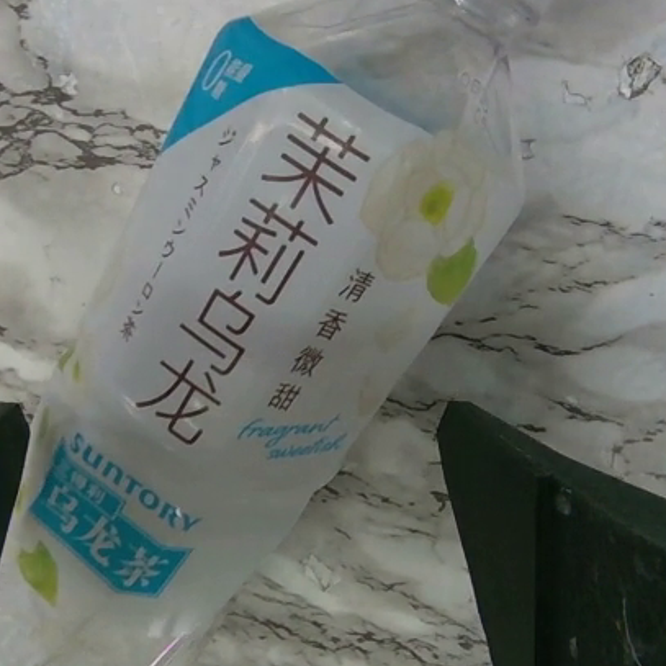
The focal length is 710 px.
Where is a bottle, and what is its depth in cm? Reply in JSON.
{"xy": [324, 213], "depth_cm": 10.6}
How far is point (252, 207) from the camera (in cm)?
10.9
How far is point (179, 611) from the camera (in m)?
0.147
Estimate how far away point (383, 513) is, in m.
0.188
